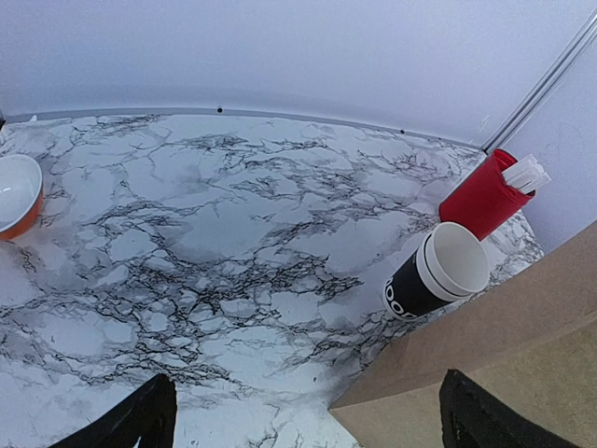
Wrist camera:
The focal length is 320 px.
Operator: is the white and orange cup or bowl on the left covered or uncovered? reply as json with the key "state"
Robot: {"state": "uncovered"}
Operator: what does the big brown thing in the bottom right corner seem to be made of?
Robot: cardboard
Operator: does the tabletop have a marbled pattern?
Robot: yes, it does
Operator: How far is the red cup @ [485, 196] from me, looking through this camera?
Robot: 44.5 centimeters
